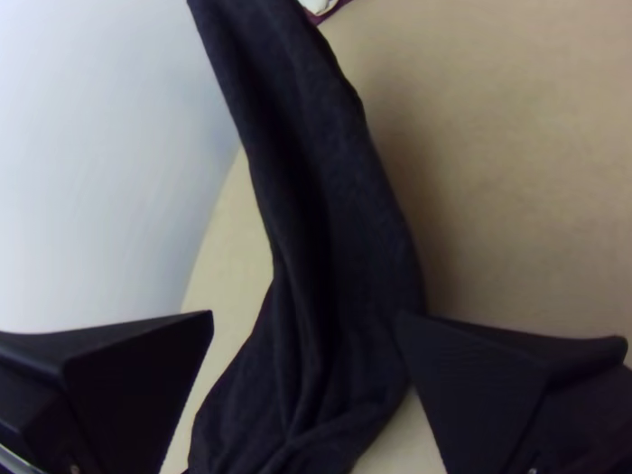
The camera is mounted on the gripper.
[request] The point at (562, 140) to the point at (191, 340), how far, in mm?
[reply] approx. 205 mm
[request] The point at (412, 120) is less than 310 mm from camera, true? (Y/N)
[reply] Y
[request] Need to know if the point at (144, 134) is further from the camera than the point at (562, 140). (Y/N)
[reply] Y
[request] Could you tell me how far apart the point at (142, 277) and the point at (412, 120) really are, in mm?
[reply] approx. 561 mm
